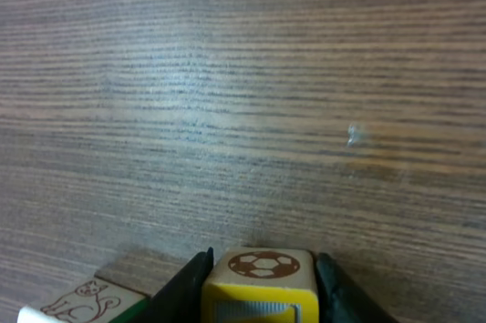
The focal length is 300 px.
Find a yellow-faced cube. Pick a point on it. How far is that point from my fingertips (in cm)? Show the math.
Where the fingertips would meet: pixel (262, 266), depth ≈ 9.5 cm
Yellow-faced cube: pixel (259, 289), depth ≈ 7.5 cm
Ahead = object depth - fingertip depth = 7.5 - 9.5 = -2.0 cm
Right of the fingertips ≈ -0.1 cm
Down from the fingertips ≈ -0.1 cm
Straight-line distance = √(ahead² + right² + down²) = √((-2.0)² + (-0.1)² + (-0.1)²) = 2.0 cm
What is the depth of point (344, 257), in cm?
10.0
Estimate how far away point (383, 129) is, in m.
0.097
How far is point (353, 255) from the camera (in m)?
0.099
